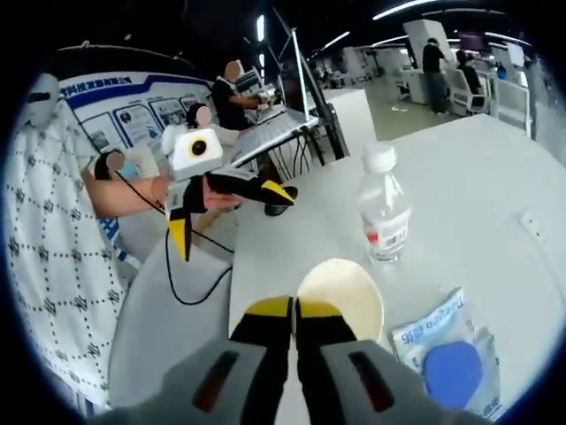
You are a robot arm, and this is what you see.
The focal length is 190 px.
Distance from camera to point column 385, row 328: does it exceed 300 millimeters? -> no
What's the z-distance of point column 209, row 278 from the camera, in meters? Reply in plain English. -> Seen from the camera, point column 209, row 278 lies at a depth of 0.32 meters.
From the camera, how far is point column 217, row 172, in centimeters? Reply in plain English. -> In camera coordinates, point column 217, row 172 has a depth of 25 centimeters.
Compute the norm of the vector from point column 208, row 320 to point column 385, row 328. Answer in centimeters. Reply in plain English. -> Taking depth into account, point column 208, row 320 and point column 385, row 328 are 29 centimeters apart.
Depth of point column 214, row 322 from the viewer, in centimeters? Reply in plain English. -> Point column 214, row 322 appears at a camera distance of 28 centimeters.
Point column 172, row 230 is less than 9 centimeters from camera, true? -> no
